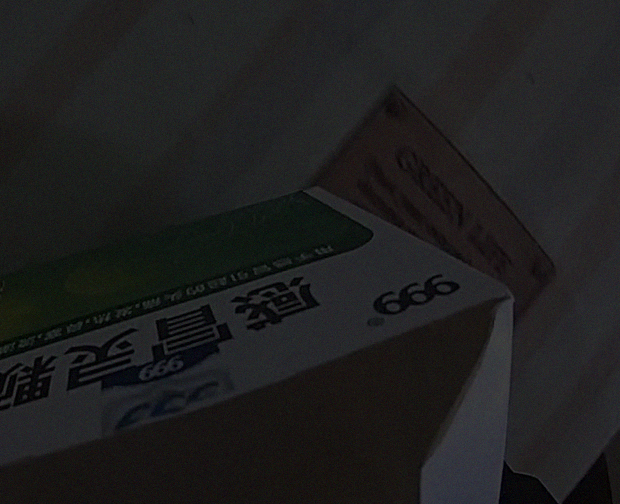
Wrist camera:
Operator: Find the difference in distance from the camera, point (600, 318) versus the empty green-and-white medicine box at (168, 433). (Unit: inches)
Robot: 5.2 inches
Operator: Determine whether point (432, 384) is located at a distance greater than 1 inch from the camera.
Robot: yep
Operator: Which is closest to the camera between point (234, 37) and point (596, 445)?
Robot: point (234, 37)
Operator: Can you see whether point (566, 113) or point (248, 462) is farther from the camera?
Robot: point (566, 113)
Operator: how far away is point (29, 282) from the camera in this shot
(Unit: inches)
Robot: 5.0 inches
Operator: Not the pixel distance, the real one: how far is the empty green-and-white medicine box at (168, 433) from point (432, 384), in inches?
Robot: 1.2 inches
